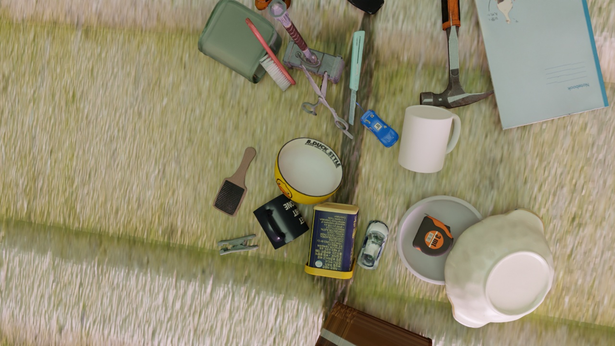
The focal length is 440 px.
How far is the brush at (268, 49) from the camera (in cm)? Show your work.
Edges: (245, 19), (293, 84)
Actual size across the view ≈ 13.4 cm
Apparent size = sqrt((293 - 245)^2 + (84 - 19)^2) = 81 px
Depth = focal length * actual size / apparent size = 440 * 13.4 / 81 = 72.8 cm
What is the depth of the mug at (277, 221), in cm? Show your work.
Edges: (269, 201), (292, 240)
Actual size across the view ≈ 8.0 cm
Apparent size = sqrt((292 - 269)^2 + (240 - 201)^2) = 45 px
Depth = focal length * actual size / apparent size = 440 * 8.0 / 45 = 78.2 cm
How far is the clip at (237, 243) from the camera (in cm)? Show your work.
Edges: (219, 253), (258, 245)
Actual size across the view ≈ 7.4 cm
Apparent size = sqrt((258 - 219)^2 + (253 - 245)^2) = 40 px
Depth = focal length * actual size / apparent size = 440 * 7.4 / 40 = 81.4 cm
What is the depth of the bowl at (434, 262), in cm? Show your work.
Edges: (457, 197), (412, 274)
Actual size across the view ≈ 15.0 cm
Apparent size = sqrt((457 - 412)^2 + (274 - 197)^2) = 89 px
Depth = focal length * actual size / apparent size = 440 * 15.0 / 89 = 74.2 cm
